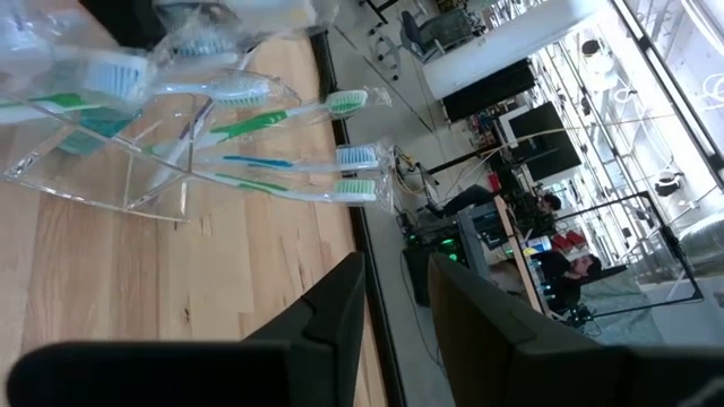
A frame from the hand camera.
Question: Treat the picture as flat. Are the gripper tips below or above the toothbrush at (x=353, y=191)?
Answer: Below.

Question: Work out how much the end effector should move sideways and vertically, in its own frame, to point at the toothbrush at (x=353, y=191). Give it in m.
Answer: 0.017 metres to the left / 0.025 metres down.

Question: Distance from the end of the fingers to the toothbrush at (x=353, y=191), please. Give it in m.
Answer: 0.148 metres.

